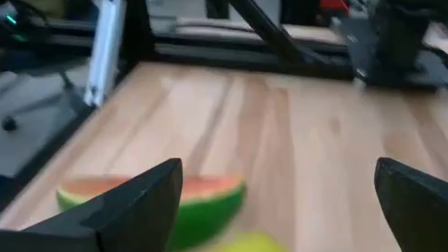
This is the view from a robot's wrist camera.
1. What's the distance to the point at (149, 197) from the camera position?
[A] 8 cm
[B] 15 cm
A
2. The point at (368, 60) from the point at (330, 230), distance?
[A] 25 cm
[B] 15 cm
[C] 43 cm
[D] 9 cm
A
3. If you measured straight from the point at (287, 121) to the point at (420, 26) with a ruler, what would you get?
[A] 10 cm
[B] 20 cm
B
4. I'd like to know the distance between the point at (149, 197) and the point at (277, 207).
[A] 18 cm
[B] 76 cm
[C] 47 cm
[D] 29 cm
A
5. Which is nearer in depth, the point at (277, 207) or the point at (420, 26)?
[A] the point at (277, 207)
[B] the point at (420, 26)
A
